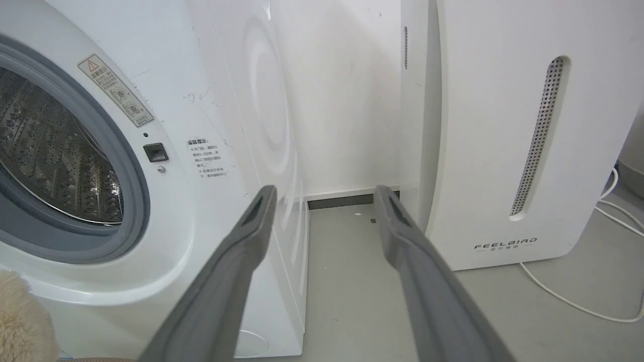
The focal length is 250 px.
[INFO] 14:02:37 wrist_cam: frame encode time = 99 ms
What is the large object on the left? A front-loading washing machine
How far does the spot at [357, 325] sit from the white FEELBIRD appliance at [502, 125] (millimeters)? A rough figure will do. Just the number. 499
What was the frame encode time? The frame encode time was 99 ms.
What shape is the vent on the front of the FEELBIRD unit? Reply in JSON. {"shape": "long, narrow slot with rounded ends"}
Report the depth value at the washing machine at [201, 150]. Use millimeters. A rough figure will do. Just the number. 269
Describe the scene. Two white appliances stand on a grey floor with a narrow gap between them and a white wall behind. One has an open round door showing a metal drum, and the other has a tall vent and a white cord beside it. Two dark gripper fingers reach in from the bottom, and something fluffy and beige is at the lower left.
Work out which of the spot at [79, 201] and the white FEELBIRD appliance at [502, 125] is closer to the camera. white FEELBIRD appliance at [502, 125]
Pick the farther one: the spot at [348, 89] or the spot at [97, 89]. spot at [348, 89]
